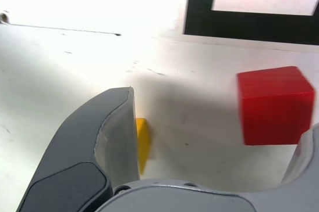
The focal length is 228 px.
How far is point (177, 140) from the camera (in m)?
0.227
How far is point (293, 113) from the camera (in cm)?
14.1
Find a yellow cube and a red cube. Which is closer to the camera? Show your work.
Yellow cube: at (143, 142), depth ≈ 22.3 cm
Red cube: at (275, 106), depth ≈ 14.2 cm
Depths: 14.2 < 22.3
Closer: red cube
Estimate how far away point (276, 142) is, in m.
0.155
